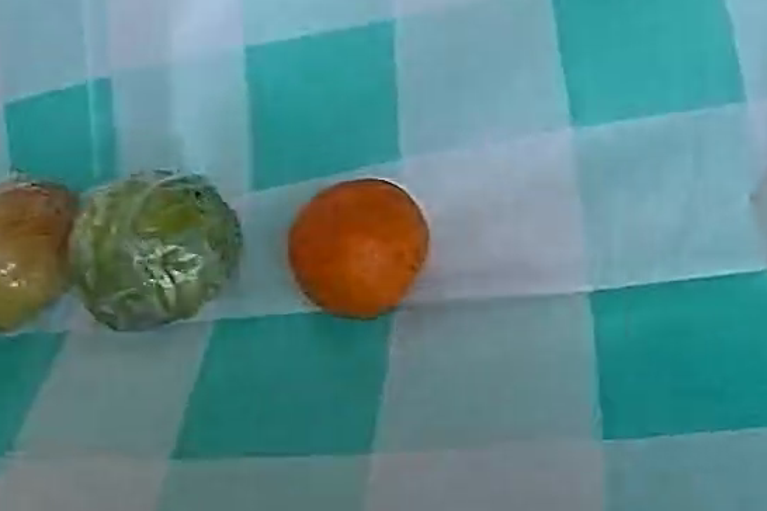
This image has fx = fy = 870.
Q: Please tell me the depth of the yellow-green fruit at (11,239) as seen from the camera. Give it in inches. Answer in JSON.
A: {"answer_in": 10.7}
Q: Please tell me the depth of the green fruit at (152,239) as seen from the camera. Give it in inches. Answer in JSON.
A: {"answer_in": 10.1}
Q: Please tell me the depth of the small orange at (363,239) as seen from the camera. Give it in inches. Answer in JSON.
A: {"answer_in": 9.4}
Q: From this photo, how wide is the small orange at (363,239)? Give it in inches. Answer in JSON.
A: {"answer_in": 1.5}
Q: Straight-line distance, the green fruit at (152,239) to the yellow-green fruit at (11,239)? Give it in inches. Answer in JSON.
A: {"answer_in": 2.5}
